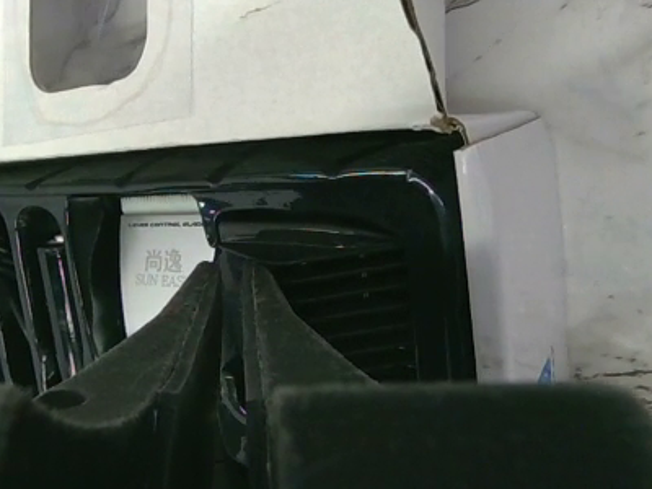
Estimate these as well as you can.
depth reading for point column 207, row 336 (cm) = 11
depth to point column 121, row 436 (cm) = 5
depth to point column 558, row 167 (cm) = 16
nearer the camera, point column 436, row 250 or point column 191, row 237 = point column 436, row 250
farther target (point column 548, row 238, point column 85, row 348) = point column 85, row 348
